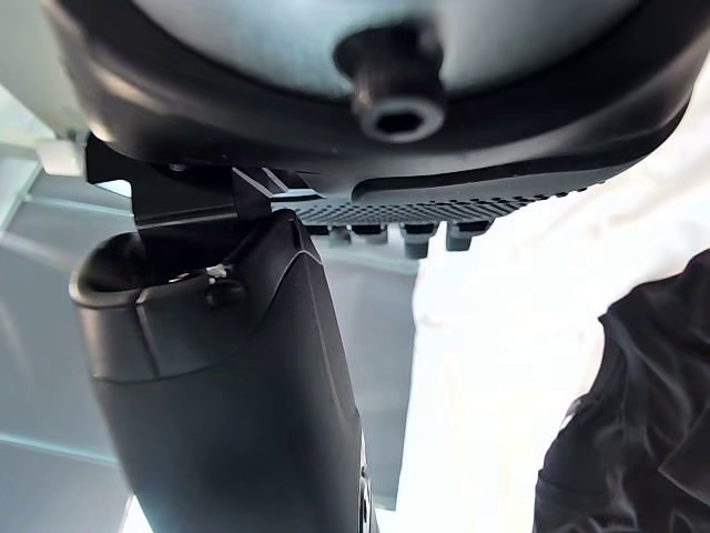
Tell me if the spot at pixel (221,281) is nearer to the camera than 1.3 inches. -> No.
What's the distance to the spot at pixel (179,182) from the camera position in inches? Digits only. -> 2.5
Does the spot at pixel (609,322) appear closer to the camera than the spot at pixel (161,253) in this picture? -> No.
